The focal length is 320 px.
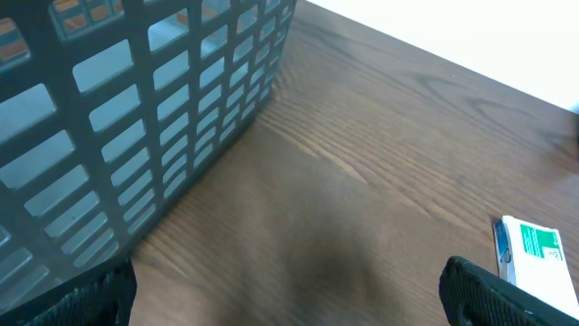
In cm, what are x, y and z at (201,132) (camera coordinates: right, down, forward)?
(-6.9, -2.4, 24.9)

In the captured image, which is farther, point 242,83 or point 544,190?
point 544,190

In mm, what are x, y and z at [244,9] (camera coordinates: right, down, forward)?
(-29, -99, 205)

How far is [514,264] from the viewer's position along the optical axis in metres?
0.294

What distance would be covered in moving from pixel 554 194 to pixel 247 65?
0.401m

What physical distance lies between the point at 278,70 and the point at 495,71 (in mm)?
375

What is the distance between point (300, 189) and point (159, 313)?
0.553 feet

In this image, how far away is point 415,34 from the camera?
561 mm

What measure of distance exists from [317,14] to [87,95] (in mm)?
535

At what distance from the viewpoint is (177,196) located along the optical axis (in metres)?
0.287

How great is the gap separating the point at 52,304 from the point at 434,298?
0.974 ft

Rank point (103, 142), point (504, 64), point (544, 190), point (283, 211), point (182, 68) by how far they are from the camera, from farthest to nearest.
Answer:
point (504, 64), point (544, 190), point (283, 211), point (182, 68), point (103, 142)

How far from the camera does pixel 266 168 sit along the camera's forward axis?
0.344 m

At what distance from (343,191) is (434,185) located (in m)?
0.112

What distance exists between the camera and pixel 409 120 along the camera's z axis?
0.434 m

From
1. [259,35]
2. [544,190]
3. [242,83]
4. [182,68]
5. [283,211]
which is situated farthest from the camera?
[544,190]

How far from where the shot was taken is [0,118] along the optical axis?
295mm

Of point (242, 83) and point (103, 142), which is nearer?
point (103, 142)

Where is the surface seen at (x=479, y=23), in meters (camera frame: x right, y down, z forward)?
(0.301, -0.222, 0.505)

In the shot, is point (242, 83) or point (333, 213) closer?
point (242, 83)

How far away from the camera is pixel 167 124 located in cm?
19.2

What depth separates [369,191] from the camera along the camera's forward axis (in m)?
0.348

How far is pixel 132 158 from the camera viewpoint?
0.621 ft
